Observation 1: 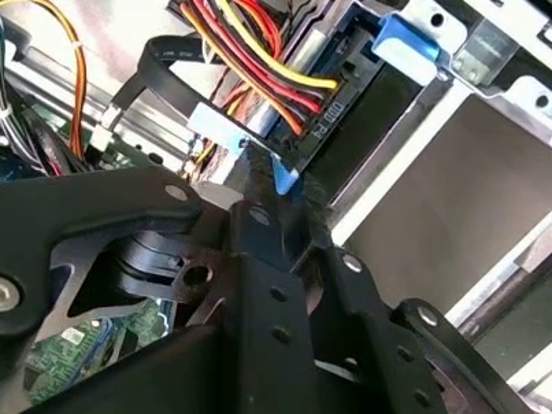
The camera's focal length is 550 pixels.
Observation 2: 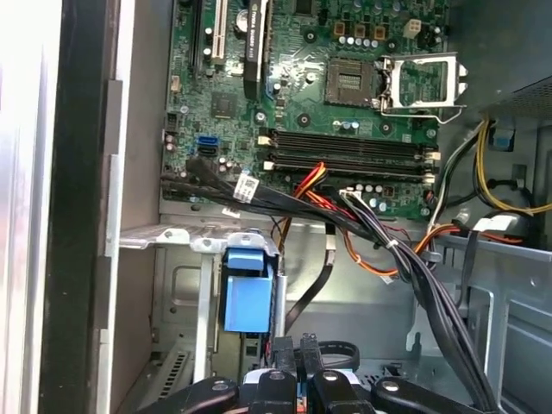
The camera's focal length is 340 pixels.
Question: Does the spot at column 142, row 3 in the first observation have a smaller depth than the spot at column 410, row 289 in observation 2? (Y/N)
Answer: Y

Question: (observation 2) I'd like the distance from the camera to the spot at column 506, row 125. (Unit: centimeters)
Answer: 31.5 centimetres

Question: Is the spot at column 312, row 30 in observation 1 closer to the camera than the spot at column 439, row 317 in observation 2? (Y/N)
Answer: Y

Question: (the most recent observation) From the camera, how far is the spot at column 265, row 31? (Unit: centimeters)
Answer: 23.1 centimetres

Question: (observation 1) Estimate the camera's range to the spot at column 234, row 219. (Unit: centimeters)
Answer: 12.0 centimetres

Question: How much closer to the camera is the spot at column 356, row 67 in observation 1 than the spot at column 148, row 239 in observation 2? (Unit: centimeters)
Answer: 2.2 centimetres

